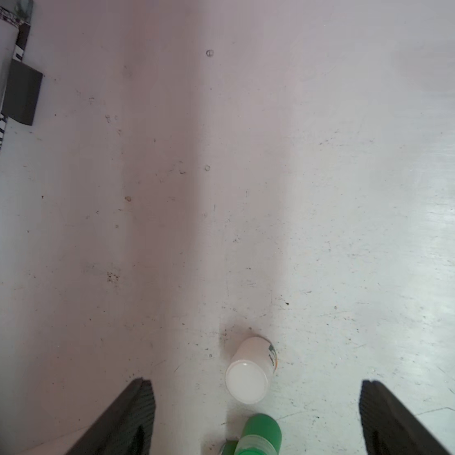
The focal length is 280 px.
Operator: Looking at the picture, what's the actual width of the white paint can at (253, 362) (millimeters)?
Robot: Approximately 31 millimeters
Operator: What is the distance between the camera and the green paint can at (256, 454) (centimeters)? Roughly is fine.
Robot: Approximately 20 centimeters
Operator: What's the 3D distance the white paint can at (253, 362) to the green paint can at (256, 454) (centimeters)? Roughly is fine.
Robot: Approximately 7 centimeters
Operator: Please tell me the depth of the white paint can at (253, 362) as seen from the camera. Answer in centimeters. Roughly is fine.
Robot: Approximately 19 centimeters
